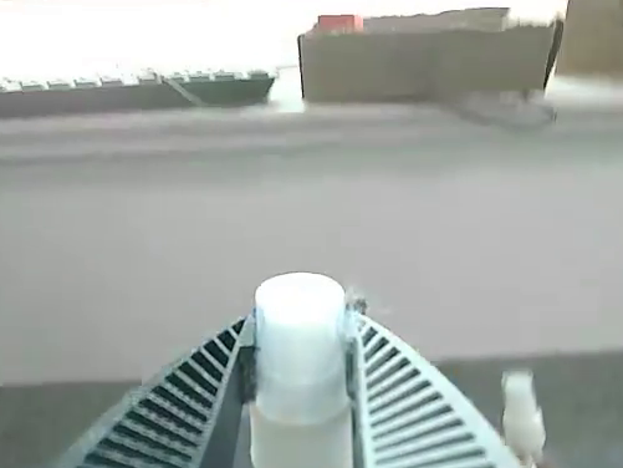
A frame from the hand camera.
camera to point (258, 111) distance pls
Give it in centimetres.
around 45.8 centimeters
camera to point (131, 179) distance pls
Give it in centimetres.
around 48.2 centimeters
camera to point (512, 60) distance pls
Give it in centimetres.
around 41.0 centimeters
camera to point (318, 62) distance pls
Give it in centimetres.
around 42.5 centimeters
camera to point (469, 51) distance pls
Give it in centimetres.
around 40.9 centimeters
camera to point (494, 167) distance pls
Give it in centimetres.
around 51.4 centimeters
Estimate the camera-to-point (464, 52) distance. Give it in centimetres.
around 41.0 centimeters
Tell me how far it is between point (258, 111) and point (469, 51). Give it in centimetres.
around 16.5 centimeters
